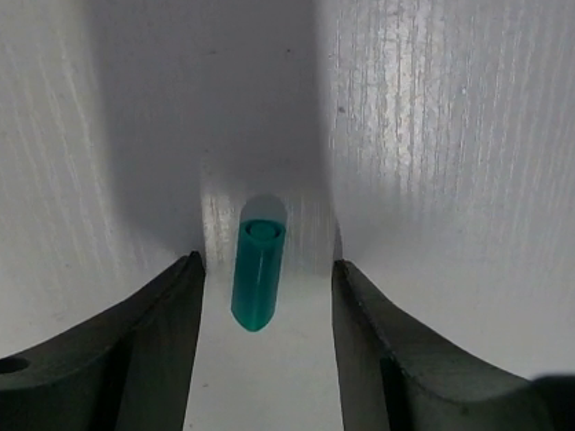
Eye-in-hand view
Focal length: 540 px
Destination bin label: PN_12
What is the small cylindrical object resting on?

A pale, flat surface

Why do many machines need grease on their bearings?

Grease reduces friction and wear between the moving parts.

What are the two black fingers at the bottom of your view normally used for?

Gripping and holding objects

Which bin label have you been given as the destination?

The destination bin label is PN_12.

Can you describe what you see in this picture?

A small teal cylindrical piece, resembling a pen cap, lies on a pale, slightly shiny surface between two black gripper fingers, with a shadow stretching above it.

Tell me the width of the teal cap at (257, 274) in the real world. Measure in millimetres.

approx. 12 millimeters

